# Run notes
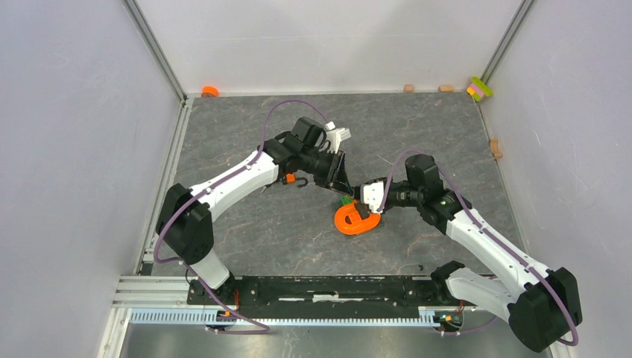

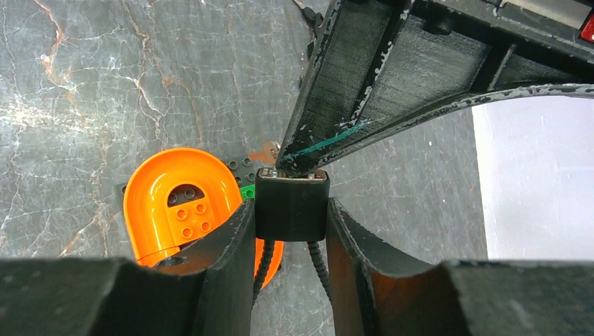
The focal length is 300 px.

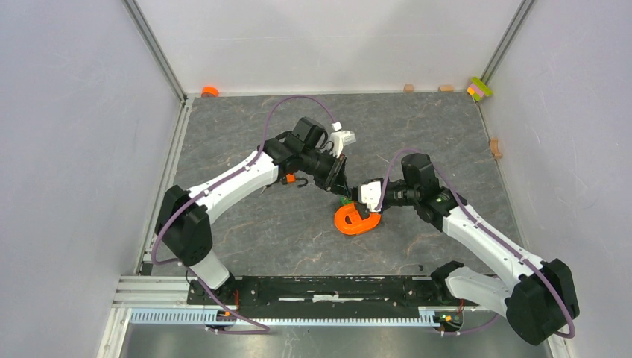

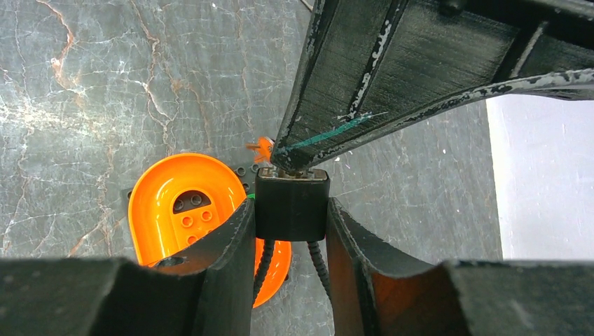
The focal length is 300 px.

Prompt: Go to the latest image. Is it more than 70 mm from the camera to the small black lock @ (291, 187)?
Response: yes

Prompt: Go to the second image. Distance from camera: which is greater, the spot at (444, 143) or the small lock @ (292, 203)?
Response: the spot at (444, 143)

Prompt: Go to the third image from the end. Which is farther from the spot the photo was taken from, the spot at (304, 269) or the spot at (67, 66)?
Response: the spot at (304, 269)

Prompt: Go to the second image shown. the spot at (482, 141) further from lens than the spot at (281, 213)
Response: yes

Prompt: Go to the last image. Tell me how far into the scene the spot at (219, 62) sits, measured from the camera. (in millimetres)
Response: 316 mm

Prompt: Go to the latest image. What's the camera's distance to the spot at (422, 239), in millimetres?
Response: 428 mm

